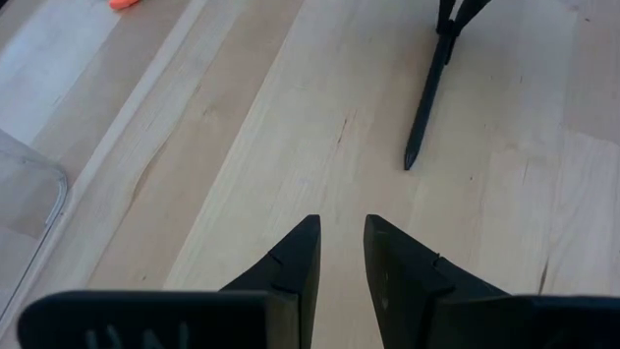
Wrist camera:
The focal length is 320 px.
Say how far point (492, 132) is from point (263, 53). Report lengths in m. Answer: 0.196 m
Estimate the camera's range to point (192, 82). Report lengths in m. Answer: 0.259 m
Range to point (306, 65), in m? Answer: 0.264 m
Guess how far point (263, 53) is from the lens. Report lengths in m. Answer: 0.268 m
